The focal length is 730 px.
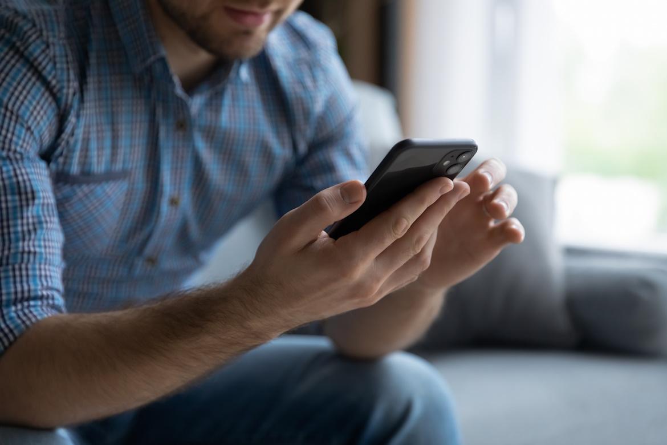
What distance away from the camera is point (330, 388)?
1094 millimetres

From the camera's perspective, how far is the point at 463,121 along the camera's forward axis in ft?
8.53

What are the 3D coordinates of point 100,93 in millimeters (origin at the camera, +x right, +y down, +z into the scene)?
(-319, -176, 996)

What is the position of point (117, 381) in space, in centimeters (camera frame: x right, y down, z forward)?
(-24, 18, 81)

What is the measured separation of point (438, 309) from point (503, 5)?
173cm

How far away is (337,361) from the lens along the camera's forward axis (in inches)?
44.3

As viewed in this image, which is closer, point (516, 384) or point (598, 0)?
point (516, 384)

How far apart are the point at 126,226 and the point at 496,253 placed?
1.77ft

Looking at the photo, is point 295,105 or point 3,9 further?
point 295,105

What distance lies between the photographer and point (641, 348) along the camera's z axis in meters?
1.58

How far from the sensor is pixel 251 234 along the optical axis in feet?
5.32

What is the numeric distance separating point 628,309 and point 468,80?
1235 millimetres

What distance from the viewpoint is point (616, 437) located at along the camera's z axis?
48.8 inches

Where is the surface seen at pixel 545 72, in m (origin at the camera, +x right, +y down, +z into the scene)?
(0.72, -0.51, 2.47)

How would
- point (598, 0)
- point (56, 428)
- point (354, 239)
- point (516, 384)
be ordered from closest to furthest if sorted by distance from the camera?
point (354, 239) < point (56, 428) < point (516, 384) < point (598, 0)

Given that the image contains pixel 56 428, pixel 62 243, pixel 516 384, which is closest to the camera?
pixel 56 428

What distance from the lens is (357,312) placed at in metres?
1.09

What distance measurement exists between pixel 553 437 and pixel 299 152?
0.65 m

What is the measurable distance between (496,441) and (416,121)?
5.36ft

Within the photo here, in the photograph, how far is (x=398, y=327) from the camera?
1054 millimetres

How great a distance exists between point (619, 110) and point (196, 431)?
2061mm

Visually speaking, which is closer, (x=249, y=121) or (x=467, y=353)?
(x=249, y=121)

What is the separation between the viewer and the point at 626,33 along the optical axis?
2.48 meters
